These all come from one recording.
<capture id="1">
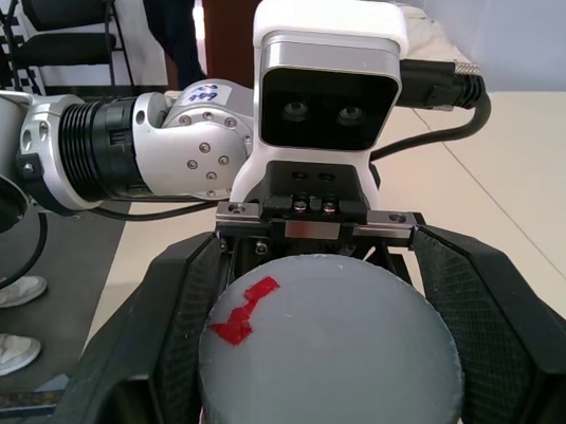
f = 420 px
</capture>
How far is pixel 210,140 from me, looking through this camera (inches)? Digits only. 8.2
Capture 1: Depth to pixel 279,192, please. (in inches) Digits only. 5.5
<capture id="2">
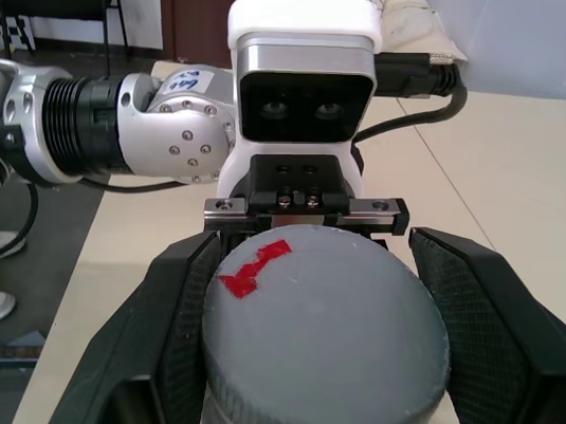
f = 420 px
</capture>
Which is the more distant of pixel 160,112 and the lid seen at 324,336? pixel 160,112
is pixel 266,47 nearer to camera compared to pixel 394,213 Yes
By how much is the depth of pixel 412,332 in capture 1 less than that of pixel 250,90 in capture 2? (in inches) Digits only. 2.0
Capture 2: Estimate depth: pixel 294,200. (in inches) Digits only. 5.8
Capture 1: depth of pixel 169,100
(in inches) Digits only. 9.0
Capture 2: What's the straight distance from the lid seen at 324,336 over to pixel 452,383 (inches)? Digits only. 1.1
